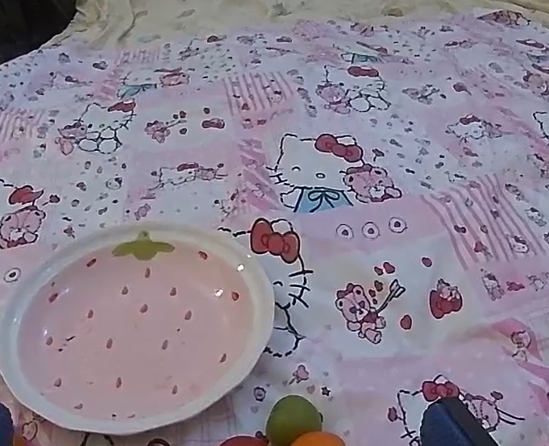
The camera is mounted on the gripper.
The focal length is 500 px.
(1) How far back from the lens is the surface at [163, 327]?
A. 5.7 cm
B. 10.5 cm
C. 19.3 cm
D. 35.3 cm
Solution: D
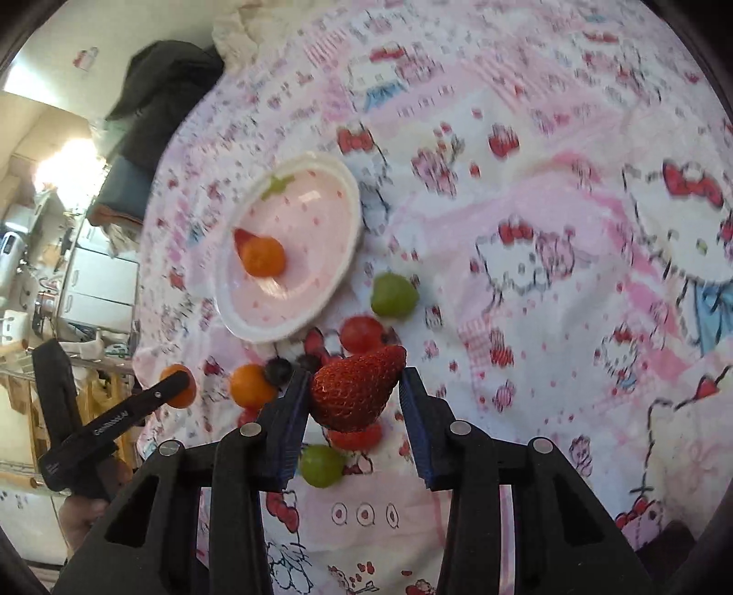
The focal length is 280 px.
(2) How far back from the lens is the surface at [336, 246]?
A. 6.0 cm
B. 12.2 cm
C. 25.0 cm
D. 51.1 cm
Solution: C
